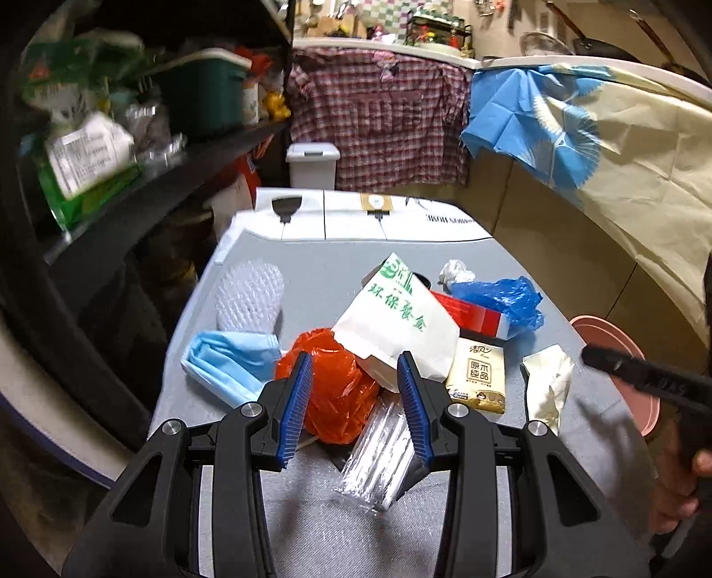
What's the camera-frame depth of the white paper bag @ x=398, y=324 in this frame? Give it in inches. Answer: Approximately 7.1 inches.
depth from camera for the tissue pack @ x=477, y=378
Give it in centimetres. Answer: Approximately 20.1 centimetres.
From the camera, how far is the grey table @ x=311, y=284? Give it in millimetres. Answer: Approximately 325 millimetres.
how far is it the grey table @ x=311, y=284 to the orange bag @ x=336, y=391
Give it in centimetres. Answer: Approximately 19.0 centimetres.
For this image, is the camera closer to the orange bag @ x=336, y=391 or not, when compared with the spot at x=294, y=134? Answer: Yes.
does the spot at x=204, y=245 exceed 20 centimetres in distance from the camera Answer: Yes.
